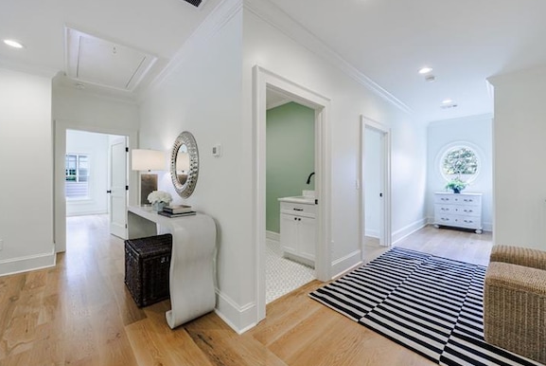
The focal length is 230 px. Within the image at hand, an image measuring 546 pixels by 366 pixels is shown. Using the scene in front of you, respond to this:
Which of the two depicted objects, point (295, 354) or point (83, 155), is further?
point (83, 155)

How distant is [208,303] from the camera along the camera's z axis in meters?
2.09

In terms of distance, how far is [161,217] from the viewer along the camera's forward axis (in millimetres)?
2235

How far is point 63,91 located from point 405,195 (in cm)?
644

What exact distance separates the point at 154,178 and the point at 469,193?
6.54 meters

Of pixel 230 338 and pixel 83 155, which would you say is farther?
pixel 83 155

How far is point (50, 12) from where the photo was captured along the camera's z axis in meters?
2.14

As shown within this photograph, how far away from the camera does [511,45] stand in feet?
8.12

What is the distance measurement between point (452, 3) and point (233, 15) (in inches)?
72.6

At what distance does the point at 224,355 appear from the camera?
1644 mm

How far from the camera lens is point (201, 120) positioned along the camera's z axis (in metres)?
2.48

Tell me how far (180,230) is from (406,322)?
6.61ft

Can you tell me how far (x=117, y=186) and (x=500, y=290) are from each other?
578cm

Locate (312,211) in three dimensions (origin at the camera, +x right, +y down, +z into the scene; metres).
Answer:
(0.53, 0.38, 3.10)

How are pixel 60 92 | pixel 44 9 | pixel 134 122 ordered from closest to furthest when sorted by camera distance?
pixel 44 9 < pixel 60 92 < pixel 134 122

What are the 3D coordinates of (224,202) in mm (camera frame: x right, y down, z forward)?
(-426, 170, 2114)

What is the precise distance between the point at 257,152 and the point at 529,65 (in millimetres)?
3804

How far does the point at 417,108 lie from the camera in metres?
4.71

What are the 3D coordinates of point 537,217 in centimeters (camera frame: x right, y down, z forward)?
(348, 45, 296)

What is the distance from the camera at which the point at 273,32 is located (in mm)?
2120

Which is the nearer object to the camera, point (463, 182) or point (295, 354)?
point (295, 354)

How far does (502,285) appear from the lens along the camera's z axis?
163cm

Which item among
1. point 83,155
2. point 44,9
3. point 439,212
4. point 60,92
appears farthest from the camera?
point 83,155
